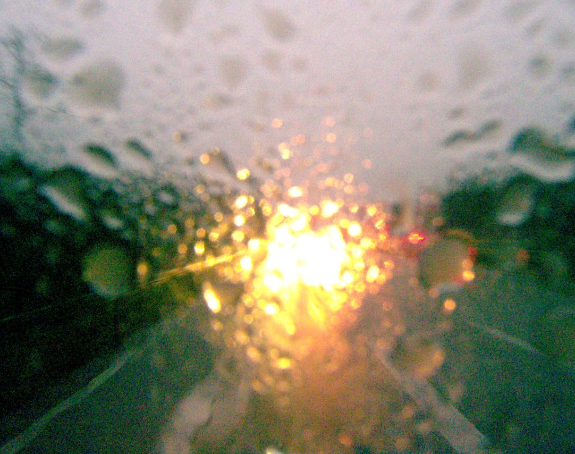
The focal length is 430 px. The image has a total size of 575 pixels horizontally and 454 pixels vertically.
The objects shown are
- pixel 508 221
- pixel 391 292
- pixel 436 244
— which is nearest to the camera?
pixel 391 292

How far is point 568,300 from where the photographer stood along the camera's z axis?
10175 millimetres

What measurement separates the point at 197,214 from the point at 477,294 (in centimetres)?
4593

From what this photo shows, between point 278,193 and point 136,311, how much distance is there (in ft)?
25.3

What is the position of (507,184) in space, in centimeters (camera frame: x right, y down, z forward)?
(3828, -736, 7641)

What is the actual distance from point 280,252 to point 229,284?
2342 cm

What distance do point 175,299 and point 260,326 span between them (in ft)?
13.8

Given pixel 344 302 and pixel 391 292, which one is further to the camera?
pixel 391 292

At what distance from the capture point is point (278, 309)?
32.3ft

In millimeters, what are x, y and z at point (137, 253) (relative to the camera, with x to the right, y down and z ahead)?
(-8923, 1584, 25061)

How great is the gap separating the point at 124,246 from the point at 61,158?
21.2 feet

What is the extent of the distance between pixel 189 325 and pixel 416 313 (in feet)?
15.4

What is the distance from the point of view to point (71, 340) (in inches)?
299

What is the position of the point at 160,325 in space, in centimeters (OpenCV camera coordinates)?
(-263, 201, 865)

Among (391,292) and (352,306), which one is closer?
(352,306)

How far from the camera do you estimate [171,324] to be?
854 centimetres

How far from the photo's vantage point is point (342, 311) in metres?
9.67

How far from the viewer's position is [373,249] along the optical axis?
148 feet

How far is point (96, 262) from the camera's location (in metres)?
20.3

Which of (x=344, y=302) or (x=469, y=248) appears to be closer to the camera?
(x=344, y=302)

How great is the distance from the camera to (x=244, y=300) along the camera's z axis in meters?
11.7

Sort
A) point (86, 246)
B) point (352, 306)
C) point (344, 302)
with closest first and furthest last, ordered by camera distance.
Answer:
point (352, 306) < point (344, 302) < point (86, 246)

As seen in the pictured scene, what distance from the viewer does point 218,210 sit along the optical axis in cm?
5934
